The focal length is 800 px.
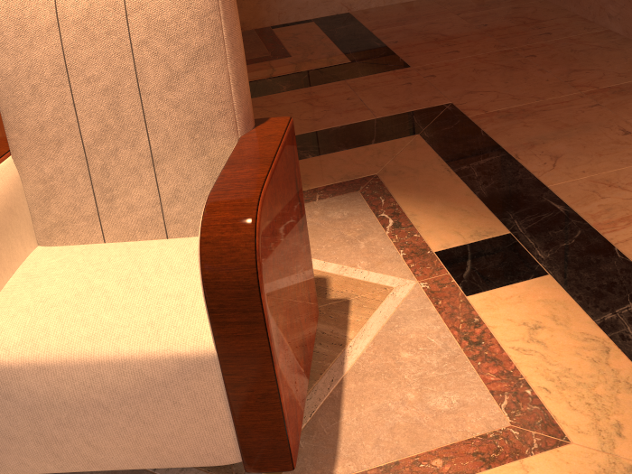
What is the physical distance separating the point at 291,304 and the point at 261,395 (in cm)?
22

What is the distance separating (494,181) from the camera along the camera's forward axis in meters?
2.63

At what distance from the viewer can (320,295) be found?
2.21 meters

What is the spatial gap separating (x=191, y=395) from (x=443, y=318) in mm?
755

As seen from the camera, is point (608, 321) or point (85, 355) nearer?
point (85, 355)

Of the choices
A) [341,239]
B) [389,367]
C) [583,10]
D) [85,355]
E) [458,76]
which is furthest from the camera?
[583,10]

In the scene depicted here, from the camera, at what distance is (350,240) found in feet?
7.97

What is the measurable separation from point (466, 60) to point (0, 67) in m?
2.42

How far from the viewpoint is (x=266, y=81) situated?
3741mm

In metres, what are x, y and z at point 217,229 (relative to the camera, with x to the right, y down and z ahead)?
(-0.17, -0.01, 1.42)

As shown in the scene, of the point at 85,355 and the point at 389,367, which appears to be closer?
the point at 85,355

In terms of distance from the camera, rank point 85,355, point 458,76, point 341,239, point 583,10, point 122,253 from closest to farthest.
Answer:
point 85,355
point 122,253
point 341,239
point 458,76
point 583,10

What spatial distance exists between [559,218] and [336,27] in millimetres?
2357

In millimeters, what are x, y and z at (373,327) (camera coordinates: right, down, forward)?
(147, 229, 2054)

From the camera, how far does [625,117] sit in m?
2.92

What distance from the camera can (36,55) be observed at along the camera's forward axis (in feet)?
5.56

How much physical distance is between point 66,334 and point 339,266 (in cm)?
93

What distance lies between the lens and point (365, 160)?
9.48 ft

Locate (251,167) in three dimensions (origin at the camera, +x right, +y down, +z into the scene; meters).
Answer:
(-0.13, -0.14, 1.58)

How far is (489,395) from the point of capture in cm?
179

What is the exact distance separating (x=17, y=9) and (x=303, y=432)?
3.54 feet

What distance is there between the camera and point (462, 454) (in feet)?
5.44

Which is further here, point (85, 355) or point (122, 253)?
point (122, 253)
